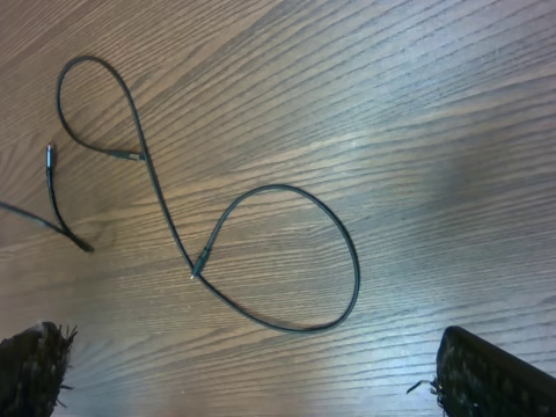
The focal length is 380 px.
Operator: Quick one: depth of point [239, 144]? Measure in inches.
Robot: I'd say 14.0 inches.
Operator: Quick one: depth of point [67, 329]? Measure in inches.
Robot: I'd say 20.5 inches.
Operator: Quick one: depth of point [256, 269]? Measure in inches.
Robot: I'd say 15.1 inches.
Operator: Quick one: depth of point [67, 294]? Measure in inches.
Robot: I'd say 19.7 inches.
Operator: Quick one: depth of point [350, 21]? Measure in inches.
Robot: I'd say 11.6 inches.
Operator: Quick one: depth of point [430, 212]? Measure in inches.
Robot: I'd say 12.2 inches.
